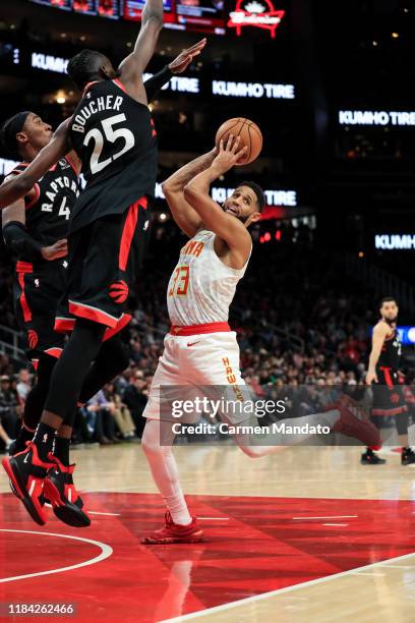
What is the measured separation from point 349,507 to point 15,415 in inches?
313

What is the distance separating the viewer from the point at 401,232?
117 ft

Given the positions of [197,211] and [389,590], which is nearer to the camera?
[389,590]

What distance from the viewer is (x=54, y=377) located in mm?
4266

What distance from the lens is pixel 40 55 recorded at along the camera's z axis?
28234mm

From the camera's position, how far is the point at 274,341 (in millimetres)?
26094

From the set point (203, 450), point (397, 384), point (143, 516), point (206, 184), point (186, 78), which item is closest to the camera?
point (206, 184)

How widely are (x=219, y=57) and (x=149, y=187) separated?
3401 centimetres

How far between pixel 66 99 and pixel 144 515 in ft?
87.6

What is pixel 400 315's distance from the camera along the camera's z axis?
105 ft

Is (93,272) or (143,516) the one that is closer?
(93,272)

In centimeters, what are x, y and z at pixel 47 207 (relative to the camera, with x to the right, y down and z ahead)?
(-107, -70, 608)

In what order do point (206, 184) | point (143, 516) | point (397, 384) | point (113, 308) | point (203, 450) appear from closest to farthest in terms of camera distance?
point (113, 308)
point (206, 184)
point (143, 516)
point (397, 384)
point (203, 450)

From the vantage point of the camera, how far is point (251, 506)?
802cm

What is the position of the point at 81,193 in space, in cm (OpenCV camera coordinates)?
(-62, -58, 449)

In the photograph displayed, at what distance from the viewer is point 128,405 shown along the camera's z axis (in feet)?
58.3

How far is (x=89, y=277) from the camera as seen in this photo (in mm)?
4289

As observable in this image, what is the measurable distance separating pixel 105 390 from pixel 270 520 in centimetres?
1054

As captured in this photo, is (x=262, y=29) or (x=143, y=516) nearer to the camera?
(x=143, y=516)

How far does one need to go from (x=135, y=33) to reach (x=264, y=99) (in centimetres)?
557

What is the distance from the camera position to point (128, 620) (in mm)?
3770

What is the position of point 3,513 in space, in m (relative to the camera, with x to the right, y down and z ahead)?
(-1.68, 1.67, 7.53)

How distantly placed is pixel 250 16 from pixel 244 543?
30.8m
